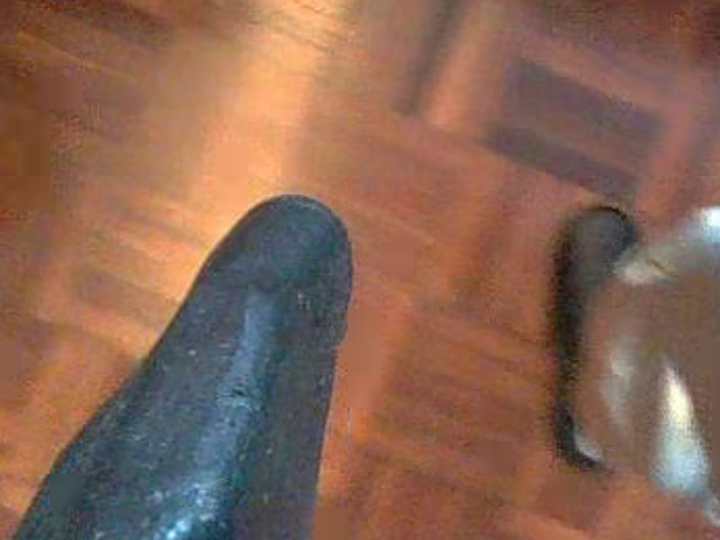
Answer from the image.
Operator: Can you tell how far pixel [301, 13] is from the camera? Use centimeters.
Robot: ~64.6 cm
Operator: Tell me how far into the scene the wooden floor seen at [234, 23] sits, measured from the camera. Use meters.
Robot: ~0.651 m
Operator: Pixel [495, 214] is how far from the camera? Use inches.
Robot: ~25.5 in
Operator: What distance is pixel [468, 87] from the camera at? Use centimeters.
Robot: ~64.1 cm
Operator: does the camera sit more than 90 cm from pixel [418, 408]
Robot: nope
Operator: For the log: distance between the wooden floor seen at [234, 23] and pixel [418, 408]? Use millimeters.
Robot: ~330 mm
